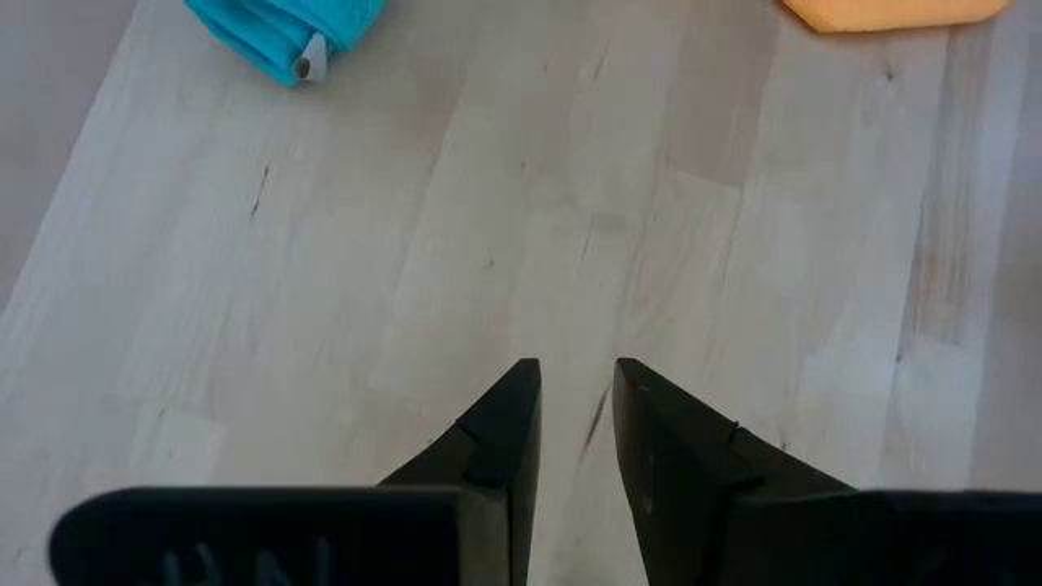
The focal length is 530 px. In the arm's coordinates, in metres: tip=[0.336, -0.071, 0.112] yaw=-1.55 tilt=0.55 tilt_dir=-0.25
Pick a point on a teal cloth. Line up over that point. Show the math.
Teal cloth: pixel (266, 26)
Spot straight below the gripper: (506, 391)
Offset right in the image ≈ -0.101 m
Offset up in the image ≈ 0.144 m
Image right, in the arm's axes = (cos(yaw), sin(yaw)) = (cos(-1.55), sin(-1.55)) = (0.021, -1.000)
Image up, in the arm's axes = (-sin(yaw), cos(yaw)) = (1.000, 0.021)
Move = offset right × image right + offset up × image up = -0.101 × (0.021, -1.000) + 0.144 × (1.000, 0.021) = (0.142, 0.104) m
New position = tip + move = (0.336, -0.071) + (0.142, 0.104) = (0.478, 0.033) m
Length of the move = √(0.142² + 0.104²) = 0.176 m
Already lined up (within 0.02 m)? 0.176 ≥ 0.02, so no
